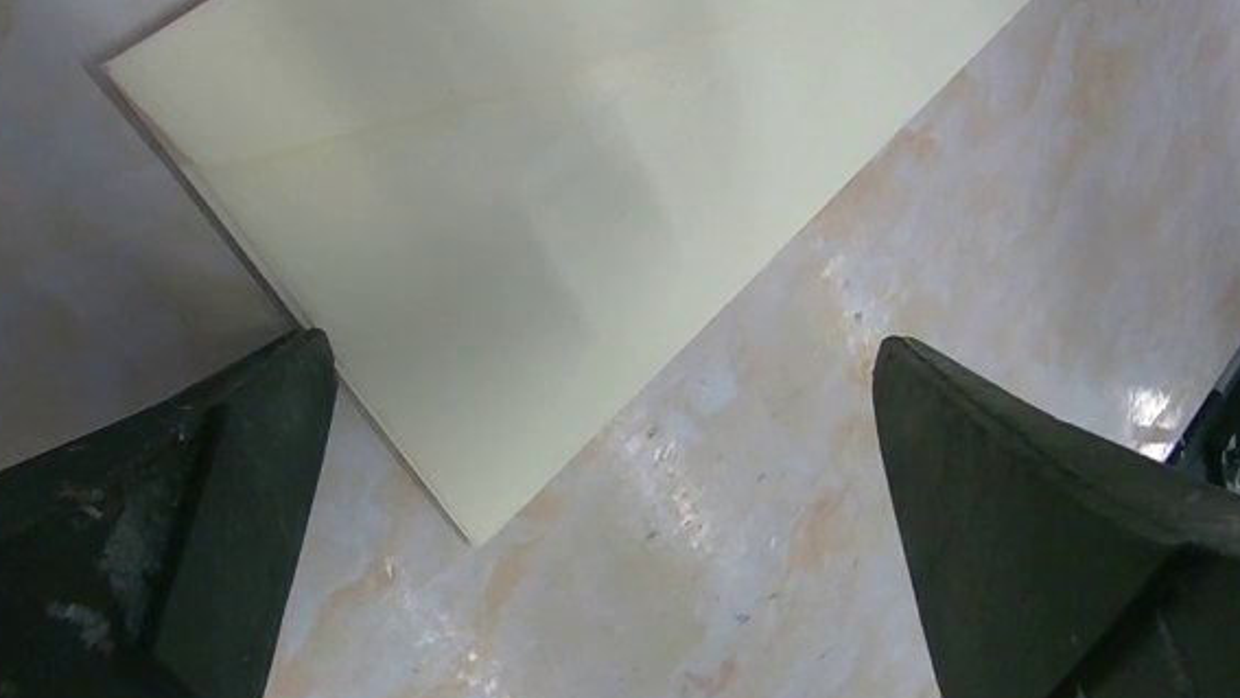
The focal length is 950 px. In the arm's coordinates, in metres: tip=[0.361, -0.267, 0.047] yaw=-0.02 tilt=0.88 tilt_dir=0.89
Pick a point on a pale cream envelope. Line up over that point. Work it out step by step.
Pale cream envelope: at (512, 114)
Where the gripper would land: (496, 318)
Offset right in the image ≈ 0.002 m
Offset up in the image ≈ 0.037 m
Image right, in the arm's axes = (cos(yaw), sin(yaw)) = (cos(-0.02), sin(-0.02)) = (1.000, -0.020)
Image up, in the arm's axes = (-sin(yaw), cos(yaw)) = (0.020, 1.000)
Move = offset right × image right + offset up × image up = 0.002 × (1.000, -0.020) + 0.037 × (0.020, 1.000) = (0.003, 0.037) m
New position = tip + move = (0.361, -0.267) + (0.003, 0.037) = (0.364, -0.230) m
Distance to move = √(0.003² + 0.037²) = 0.037 m
Lined up to begin with (within 0.02 m)? 0.037 ≥ 0.02, so no
